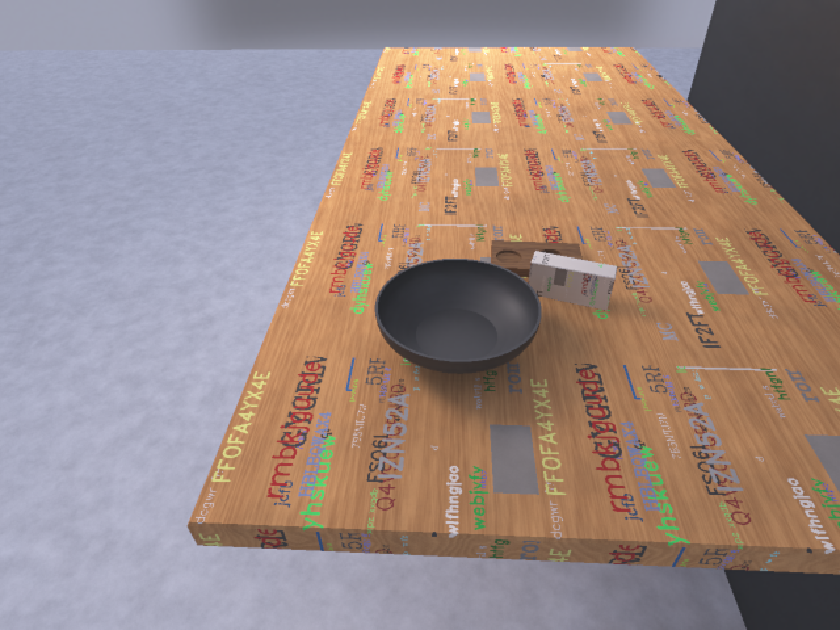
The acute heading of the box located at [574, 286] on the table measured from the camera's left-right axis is 21°.
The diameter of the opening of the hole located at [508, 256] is 2.8 centimeters.
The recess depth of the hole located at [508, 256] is 0.4 centimeters.
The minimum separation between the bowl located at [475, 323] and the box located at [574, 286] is 2.8 centimeters.
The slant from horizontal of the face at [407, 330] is 25°.
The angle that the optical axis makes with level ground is 39°.
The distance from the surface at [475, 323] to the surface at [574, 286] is 10.6 centimeters.
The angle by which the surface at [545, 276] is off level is 90°.
